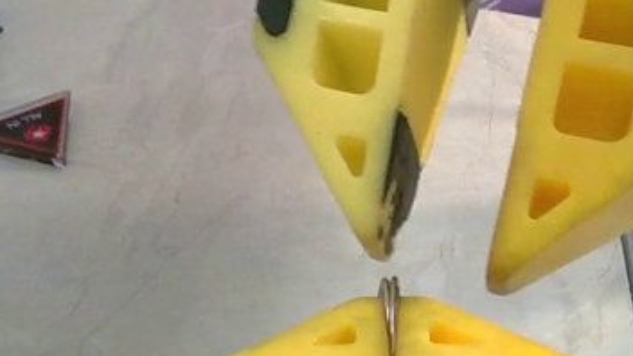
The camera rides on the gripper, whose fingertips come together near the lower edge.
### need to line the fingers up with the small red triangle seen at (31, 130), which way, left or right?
left

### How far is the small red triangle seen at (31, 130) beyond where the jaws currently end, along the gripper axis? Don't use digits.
two hundred eighty-seven millimetres

